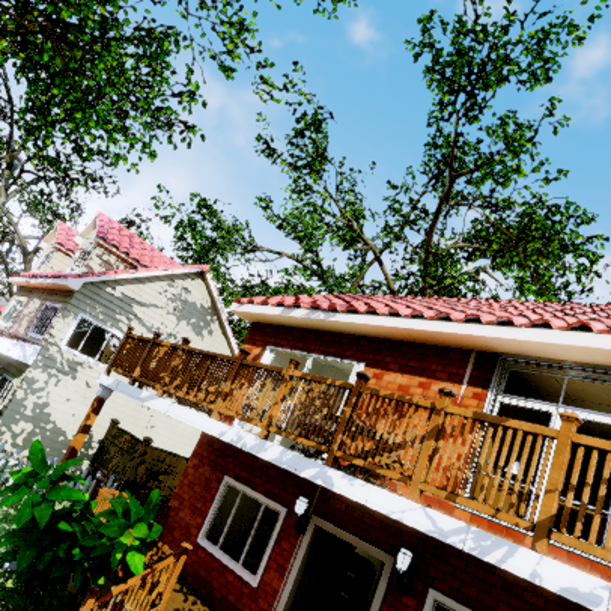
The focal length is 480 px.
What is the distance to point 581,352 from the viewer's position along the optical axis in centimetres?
658

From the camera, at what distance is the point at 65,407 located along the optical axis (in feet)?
55.6

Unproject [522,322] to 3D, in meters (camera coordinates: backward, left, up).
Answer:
(-7.19, -3.20, -0.26)

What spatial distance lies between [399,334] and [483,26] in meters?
10.4

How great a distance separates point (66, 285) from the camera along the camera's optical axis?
16.5 meters

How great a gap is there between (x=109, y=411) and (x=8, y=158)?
42.7m

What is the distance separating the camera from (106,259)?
59.5ft

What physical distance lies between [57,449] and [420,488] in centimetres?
1625

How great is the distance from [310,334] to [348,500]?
379 centimetres

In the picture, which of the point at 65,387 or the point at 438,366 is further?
the point at 65,387

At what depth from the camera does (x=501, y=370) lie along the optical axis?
7.57 metres

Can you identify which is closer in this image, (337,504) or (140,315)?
(337,504)

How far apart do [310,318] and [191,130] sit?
4.44 meters

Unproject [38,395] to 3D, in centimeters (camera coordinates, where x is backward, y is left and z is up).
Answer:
(-1630, 921, -309)

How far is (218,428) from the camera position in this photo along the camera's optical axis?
6470 mm

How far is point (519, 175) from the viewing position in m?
14.6

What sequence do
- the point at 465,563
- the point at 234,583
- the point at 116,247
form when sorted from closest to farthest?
the point at 465,563 < the point at 234,583 < the point at 116,247

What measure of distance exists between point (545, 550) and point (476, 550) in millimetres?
494

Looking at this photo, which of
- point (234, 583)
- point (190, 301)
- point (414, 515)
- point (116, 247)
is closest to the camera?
point (414, 515)

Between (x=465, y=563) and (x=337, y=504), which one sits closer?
(x=465, y=563)

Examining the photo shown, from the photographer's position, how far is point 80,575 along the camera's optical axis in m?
6.70

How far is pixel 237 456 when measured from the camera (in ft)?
34.0

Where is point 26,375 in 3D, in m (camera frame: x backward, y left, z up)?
(-16.01, 9.45, -2.38)
